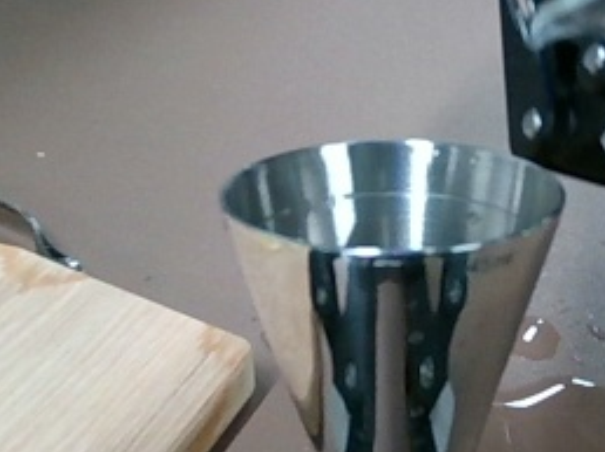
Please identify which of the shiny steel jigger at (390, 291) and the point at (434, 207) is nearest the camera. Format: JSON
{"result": "shiny steel jigger at (390, 291)"}
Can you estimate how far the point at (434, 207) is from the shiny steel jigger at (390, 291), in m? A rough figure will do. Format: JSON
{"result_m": 0.04}
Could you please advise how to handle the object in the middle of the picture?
Grip its sides gently, keeping it upright.
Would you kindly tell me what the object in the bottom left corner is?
It is a light-coloured wooden board.
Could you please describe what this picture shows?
A shiny metal cup with flared sides stands on a brownish surface with some wet patches, next to the corner of a light wooden board, with part of a black gripper at the upper right.
